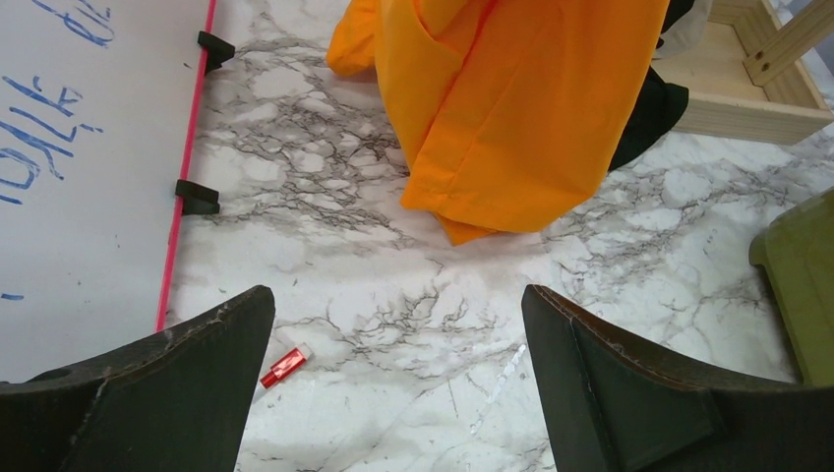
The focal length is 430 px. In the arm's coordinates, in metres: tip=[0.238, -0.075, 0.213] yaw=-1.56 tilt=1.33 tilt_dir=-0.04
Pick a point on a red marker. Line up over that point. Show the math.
Red marker: pixel (296, 358)
Going straight down, the gripper lands at: (352, 379)
Offset right in the image ~ -0.043 m
Offset up in the image ~ 0.012 m
Image right, in the arm's axes = (cos(yaw), sin(yaw)) = (cos(-1.56), sin(-1.56)) = (0.011, -1.000)
Image up, in the arm's axes = (-sin(yaw), cos(yaw)) = (1.000, 0.011)
Move = offset right * image right + offset up * image up = -0.043 * (0.011, -1.000) + 0.012 * (1.000, 0.011) = (0.012, 0.043) m
Target = tip + move = (0.238, -0.075) + (0.012, 0.043) = (0.250, -0.032) m
Length of the move = sqrt(0.012**2 + 0.043**2) = 0.045 m
Lined up before moving (within 0.02 m)? 0.045 >= 0.02, so no
